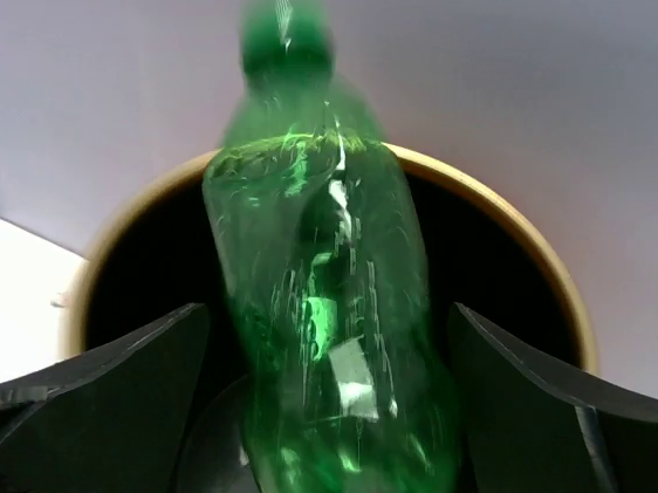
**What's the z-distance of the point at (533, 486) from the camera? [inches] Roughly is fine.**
Estimated at 3 in.

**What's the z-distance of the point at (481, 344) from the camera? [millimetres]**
114 mm or so.

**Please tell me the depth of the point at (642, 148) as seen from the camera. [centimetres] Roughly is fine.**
The depth is 23 cm.

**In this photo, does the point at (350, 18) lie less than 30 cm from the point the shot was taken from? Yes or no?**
Yes.

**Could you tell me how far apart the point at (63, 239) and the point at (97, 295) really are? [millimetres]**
Just about 399 mm.

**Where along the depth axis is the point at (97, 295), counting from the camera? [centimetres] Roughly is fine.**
I'd say 19 cm.

